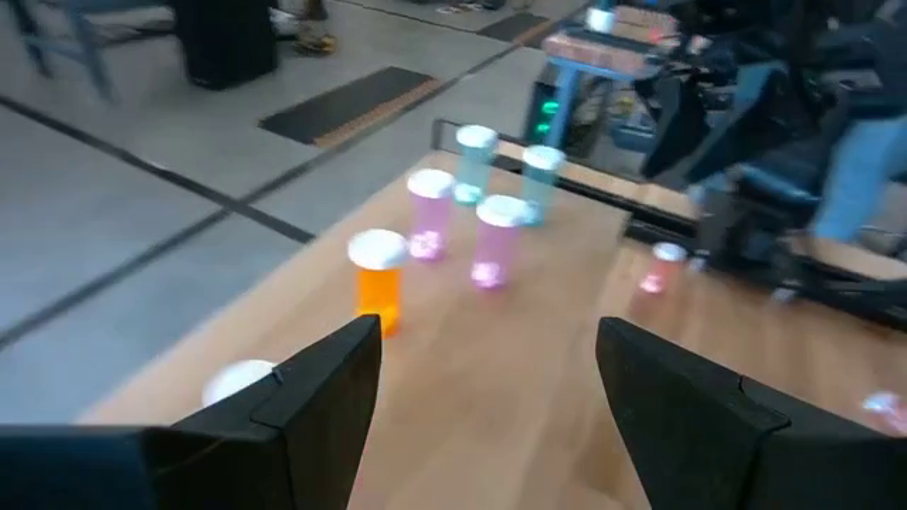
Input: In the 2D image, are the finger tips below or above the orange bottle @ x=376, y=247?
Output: below
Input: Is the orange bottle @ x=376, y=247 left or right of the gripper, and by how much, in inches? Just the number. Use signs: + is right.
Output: -2
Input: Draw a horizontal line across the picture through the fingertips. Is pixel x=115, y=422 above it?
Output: no
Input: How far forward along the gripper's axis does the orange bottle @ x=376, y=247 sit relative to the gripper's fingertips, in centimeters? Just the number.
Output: 13
